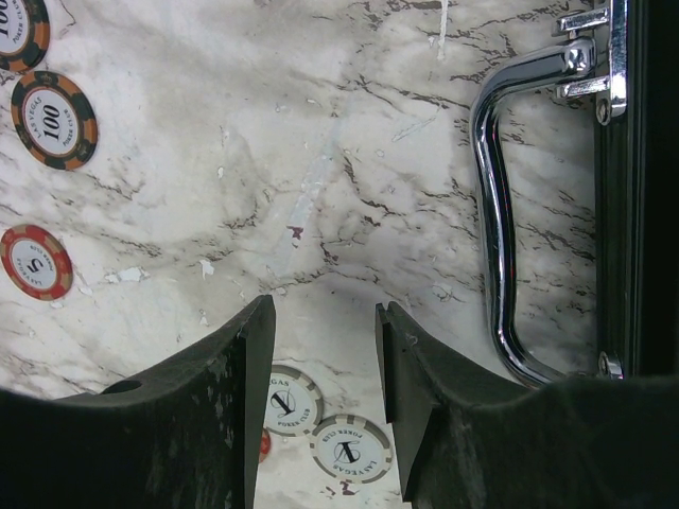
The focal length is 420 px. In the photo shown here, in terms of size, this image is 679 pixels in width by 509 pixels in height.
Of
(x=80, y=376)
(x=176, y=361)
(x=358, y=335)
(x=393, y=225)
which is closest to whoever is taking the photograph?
(x=176, y=361)

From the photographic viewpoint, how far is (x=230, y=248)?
7.00 inches

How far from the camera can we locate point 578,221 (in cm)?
14.2

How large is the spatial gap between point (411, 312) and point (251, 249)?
0.071 metres

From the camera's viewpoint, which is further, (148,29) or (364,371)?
(364,371)

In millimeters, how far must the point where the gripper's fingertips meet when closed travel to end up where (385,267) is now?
32

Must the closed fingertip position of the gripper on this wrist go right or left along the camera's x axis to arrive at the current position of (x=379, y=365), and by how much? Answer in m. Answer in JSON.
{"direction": "right", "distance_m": 0.021}

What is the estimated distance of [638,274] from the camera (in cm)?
11.1

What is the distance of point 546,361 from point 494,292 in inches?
1.55

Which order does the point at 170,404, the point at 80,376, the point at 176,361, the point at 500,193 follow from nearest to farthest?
the point at 170,404 → the point at 176,361 → the point at 500,193 → the point at 80,376

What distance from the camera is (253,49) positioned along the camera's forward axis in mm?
147

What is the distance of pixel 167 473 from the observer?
2.49 inches

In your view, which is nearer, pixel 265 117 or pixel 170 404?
pixel 170 404

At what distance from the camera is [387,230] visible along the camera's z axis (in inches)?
6.27

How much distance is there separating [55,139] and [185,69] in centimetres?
7.1

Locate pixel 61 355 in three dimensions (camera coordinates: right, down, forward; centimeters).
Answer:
(-15.5, 5.4, 22.6)

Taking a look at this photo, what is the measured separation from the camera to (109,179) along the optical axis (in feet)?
0.590

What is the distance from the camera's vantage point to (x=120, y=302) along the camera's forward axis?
0.203 metres

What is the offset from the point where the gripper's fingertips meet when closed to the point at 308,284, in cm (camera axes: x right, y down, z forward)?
(-0.9, -0.8, 2.6)

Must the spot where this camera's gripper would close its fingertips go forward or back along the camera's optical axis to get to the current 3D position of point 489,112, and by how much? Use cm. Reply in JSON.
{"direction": "back", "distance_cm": 2.1}

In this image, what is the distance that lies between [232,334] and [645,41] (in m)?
0.121

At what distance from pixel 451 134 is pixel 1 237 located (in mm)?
221

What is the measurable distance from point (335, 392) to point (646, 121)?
0.154 metres

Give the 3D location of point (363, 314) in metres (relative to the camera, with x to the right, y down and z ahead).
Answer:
(0.009, 0.024, 0.174)

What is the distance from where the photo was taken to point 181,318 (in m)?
0.198

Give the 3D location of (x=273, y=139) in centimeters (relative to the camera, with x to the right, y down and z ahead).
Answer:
(-2.6, -4.5, 15.7)

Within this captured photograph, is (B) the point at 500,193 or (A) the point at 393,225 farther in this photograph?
(A) the point at 393,225
